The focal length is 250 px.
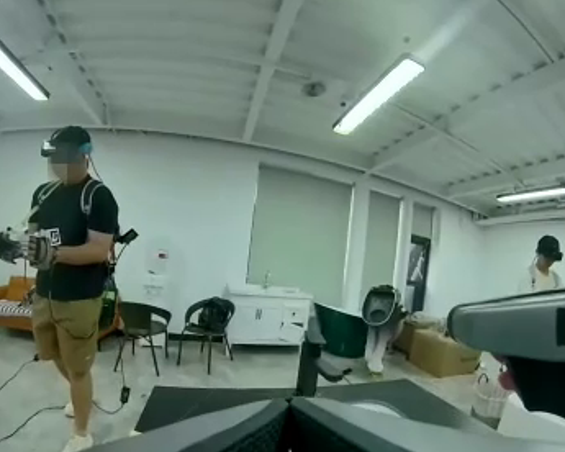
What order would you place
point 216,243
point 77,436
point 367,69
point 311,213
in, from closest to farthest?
point 77,436, point 367,69, point 216,243, point 311,213

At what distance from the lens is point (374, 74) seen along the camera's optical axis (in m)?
2.088

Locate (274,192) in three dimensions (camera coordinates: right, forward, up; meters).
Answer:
(-0.115, 3.569, 0.481)

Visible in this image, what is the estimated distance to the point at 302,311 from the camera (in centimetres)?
284.0

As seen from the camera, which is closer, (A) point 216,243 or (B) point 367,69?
(B) point 367,69

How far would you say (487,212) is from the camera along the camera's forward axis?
14.798 ft

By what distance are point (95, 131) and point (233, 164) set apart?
1923 mm

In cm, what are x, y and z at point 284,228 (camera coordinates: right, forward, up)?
(2.4, 354.5, -3.1)

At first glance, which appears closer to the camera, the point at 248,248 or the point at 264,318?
the point at 264,318

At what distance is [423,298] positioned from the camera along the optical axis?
4296mm

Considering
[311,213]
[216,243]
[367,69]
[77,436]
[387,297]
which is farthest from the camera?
[311,213]

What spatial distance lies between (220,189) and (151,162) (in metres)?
0.961

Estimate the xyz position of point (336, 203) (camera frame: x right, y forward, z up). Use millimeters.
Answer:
(840, 3877, 358)

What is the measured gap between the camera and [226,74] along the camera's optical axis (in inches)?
90.78

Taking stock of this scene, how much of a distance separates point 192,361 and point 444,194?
15.823ft

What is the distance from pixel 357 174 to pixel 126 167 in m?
3.351

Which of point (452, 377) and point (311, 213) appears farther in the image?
point (311, 213)

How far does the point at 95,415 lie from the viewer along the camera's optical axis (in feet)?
3.583

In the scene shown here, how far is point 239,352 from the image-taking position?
2.652 m

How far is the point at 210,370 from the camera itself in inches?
81.28

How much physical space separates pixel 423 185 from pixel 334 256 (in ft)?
6.687

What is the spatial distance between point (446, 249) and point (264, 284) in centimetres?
362.1

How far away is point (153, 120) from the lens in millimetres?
2938
